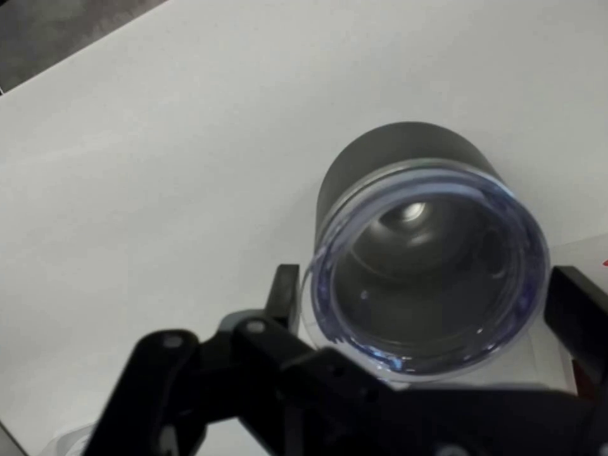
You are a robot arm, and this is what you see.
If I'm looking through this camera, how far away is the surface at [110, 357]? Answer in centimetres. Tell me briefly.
32.3 cm from the camera.
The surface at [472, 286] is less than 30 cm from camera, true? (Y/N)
Y
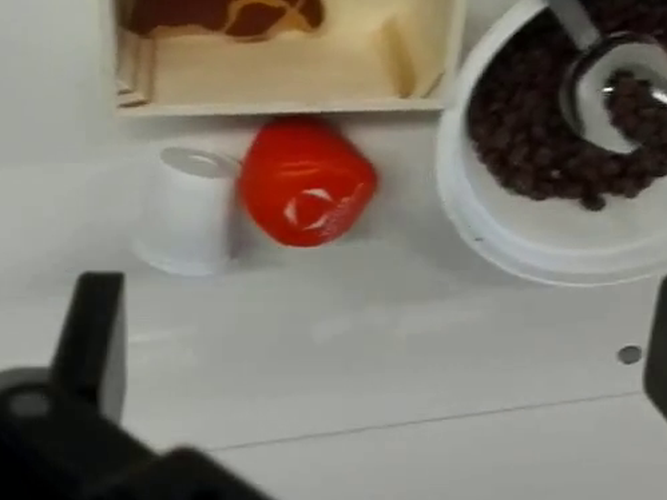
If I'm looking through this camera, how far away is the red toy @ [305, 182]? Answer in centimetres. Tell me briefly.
40.7 cm from the camera.
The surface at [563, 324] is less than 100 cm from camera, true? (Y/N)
Y
